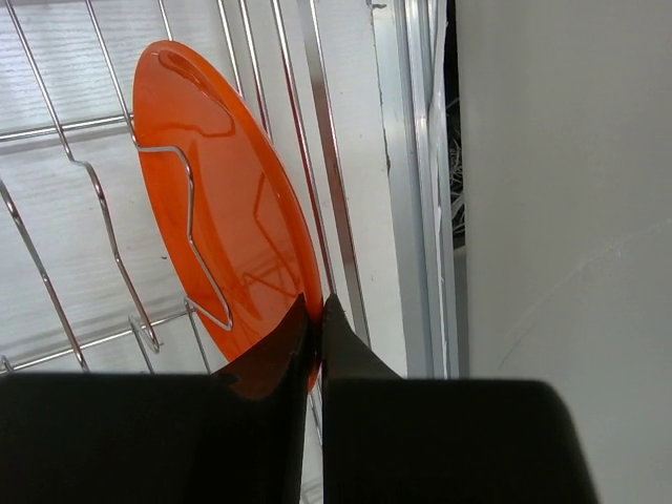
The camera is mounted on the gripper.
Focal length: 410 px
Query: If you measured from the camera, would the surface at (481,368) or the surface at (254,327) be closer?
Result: The surface at (254,327) is closest.
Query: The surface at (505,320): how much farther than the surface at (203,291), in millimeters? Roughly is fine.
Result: The surface at (505,320) sits 142 millimeters further back.
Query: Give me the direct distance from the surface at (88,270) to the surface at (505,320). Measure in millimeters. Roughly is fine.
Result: Somewhere around 325 millimeters.
